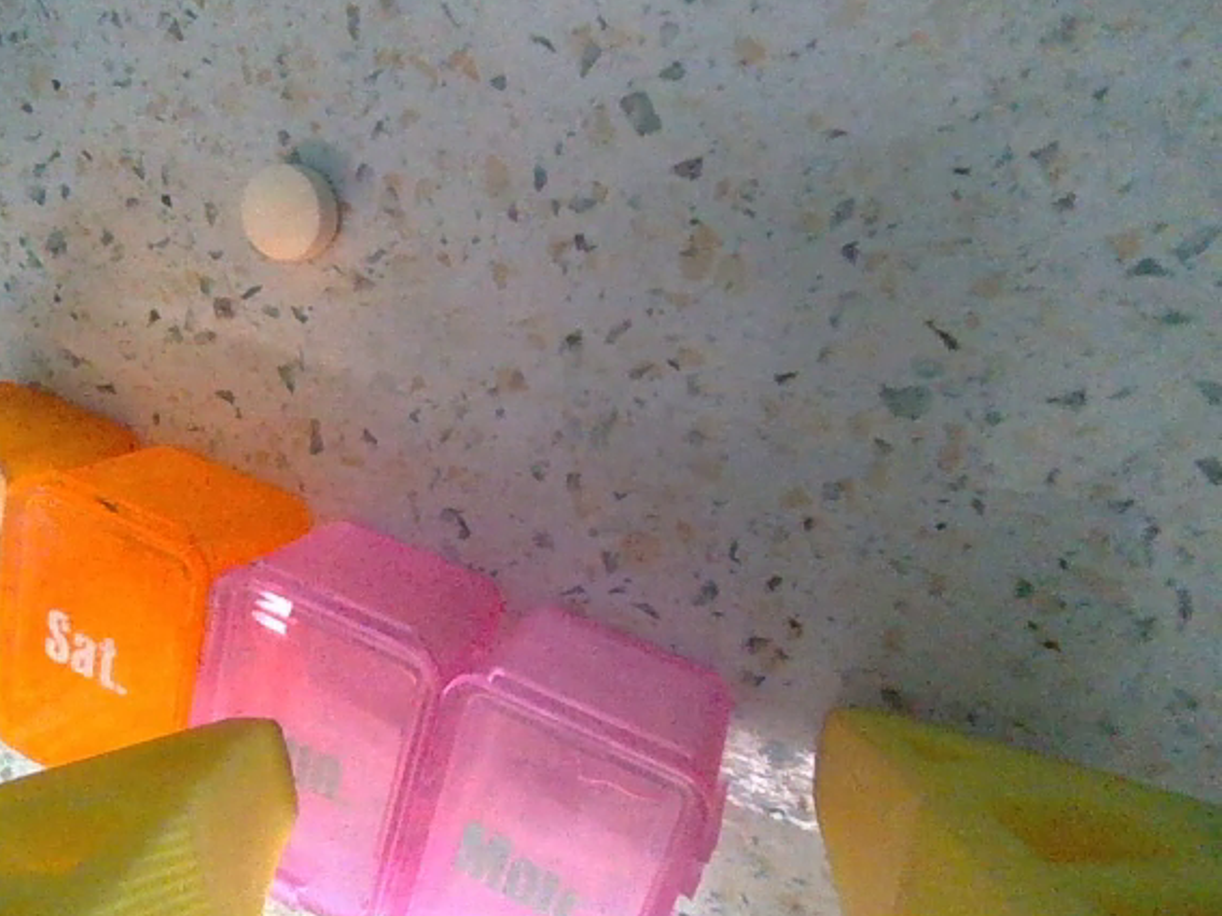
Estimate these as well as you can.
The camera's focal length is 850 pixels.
Q: Distance from the pill seen at [289, 212] to the containers seen at [363, 714]? Report lengths in millimeters.
A: 57
Q: Please work out how wide the pill seen at [289, 212] is. Report lengths in millimeters.
A: 12
